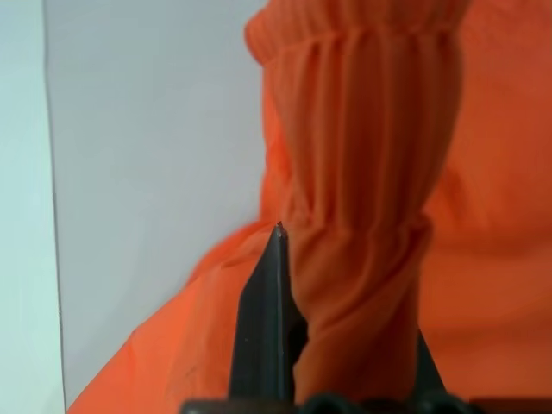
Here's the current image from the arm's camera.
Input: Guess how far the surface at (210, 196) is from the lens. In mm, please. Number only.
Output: 256
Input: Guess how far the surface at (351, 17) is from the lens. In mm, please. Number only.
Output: 81
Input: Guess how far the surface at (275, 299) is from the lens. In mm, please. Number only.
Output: 70
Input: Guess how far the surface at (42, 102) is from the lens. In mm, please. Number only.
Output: 346
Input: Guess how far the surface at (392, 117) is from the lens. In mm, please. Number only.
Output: 82
